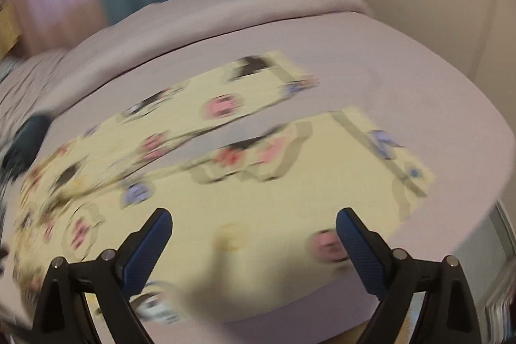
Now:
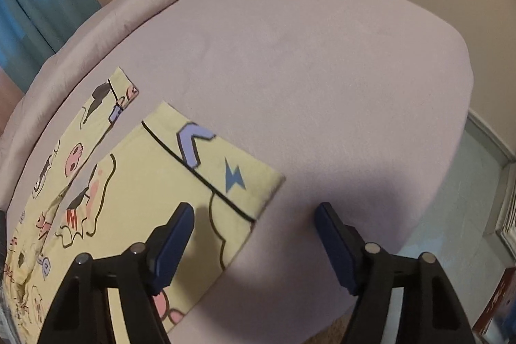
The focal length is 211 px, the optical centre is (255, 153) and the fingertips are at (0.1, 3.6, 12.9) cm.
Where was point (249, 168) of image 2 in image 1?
[426, 172]
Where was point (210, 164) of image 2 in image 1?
[400, 161]
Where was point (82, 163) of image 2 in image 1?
[245, 114]
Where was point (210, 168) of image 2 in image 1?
[400, 163]
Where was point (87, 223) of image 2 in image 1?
[266, 167]
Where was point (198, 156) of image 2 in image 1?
[394, 153]
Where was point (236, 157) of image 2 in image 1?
[416, 163]
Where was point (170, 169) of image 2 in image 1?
[364, 153]
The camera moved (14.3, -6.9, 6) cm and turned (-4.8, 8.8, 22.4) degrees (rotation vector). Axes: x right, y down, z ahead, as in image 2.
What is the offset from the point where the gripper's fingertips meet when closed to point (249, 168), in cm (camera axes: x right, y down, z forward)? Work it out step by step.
Match in image 1: (426, 172)
Lens distortion: too large to triangulate
Depth by eye ≈ 13.4 cm
Right of the camera = (x - centre x) · depth / focal length = (249 - 255) · 13.4 / 211 = -0.4 cm
Down from the camera = (y - centre y) · depth / focal length = (168 - 153) · 13.4 / 211 = 1.0 cm
Offset = (right, down, depth) - fingertips = (-0.4, 1.0, 13.4) - (0.1, 3.6, 12.9) = (-0.5, -2.6, 0.5) cm
Between the fingers? no
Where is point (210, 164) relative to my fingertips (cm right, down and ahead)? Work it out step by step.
Match in image 1: (400, 161)
Lens distortion: too large to triangulate
Depth by eye ≈ 14.1 cm
Right of the camera = (x - centre x) · depth / focal length = (210 - 255) · 14.1 / 211 = -3.0 cm
Down from the camera = (y - centre y) · depth / focal length = (164 - 153) · 14.1 / 211 = 0.7 cm
Offset = (right, down, depth) - fingertips = (-3.0, 0.7, 14.1) - (0.1, 3.6, 12.9) = (-3.1, -2.9, 1.2) cm
Between the fingers? no
